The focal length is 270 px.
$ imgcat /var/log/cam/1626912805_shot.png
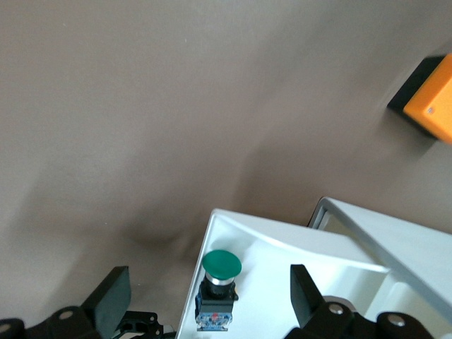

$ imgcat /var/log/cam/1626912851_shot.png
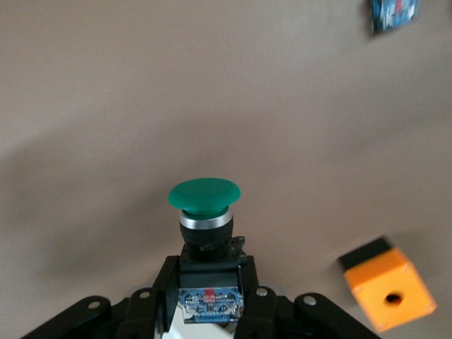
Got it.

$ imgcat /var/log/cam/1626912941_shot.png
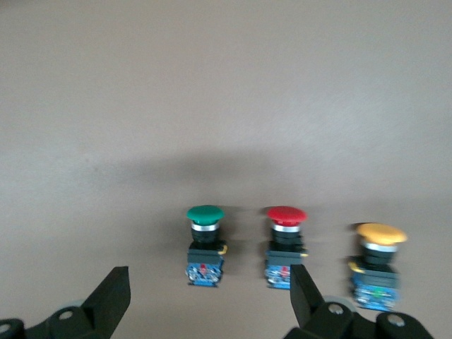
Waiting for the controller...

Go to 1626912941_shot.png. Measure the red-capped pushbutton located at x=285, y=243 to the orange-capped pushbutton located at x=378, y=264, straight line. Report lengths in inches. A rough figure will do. Approximately 3 in.
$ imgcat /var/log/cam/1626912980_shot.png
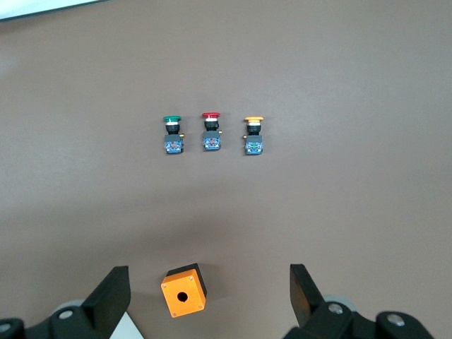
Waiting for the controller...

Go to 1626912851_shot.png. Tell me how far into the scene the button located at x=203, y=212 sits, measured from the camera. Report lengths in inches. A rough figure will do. Approximately 6 in.
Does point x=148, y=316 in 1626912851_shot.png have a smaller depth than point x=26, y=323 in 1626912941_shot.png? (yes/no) Yes.
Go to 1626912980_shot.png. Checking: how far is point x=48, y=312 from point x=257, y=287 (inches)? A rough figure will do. Approximately 20 in.
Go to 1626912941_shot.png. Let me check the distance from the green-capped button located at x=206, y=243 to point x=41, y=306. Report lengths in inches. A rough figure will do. Approximately 9 in.
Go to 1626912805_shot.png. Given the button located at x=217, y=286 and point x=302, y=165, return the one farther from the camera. Point x=302, y=165.
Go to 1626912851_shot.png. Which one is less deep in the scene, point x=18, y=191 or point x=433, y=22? Point x=433, y=22.
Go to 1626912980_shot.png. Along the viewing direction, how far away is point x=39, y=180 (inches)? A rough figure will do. Approximately 24 in.
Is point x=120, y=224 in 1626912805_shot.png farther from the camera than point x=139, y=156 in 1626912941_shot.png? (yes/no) Yes.
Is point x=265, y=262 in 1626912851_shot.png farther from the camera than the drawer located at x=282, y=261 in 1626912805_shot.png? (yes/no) Yes.
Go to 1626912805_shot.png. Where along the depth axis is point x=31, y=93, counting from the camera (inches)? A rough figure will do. Approximately 12 in.
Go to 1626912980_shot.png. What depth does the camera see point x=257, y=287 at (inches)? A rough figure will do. Approximately 24 in.
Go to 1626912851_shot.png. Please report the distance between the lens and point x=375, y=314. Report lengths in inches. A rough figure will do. Approximately 13 in.
